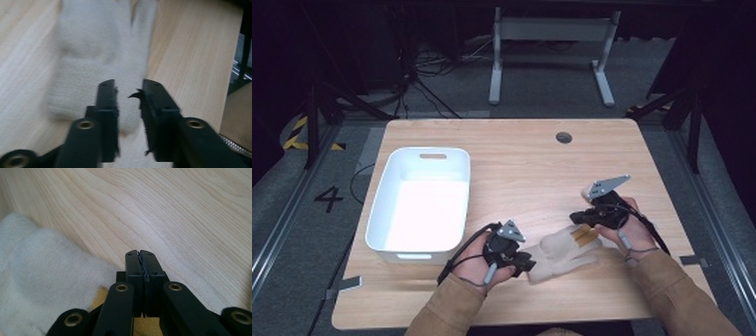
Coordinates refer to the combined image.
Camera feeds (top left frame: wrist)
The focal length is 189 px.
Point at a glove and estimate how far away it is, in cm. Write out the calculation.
Location: (97, 37)
Edges: (60, 53), (147, 67)
Size in pixels = sqrt((147 - 60)**2 + (67 - 53)**2) = 88 px
Real size ~ 8.5 cm
Distance = focal length * real size / size in pixels = 189 * 8.5 / 88 = 18.3 cm
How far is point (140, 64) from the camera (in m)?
0.190
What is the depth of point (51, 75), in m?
0.160
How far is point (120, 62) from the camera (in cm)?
17.9
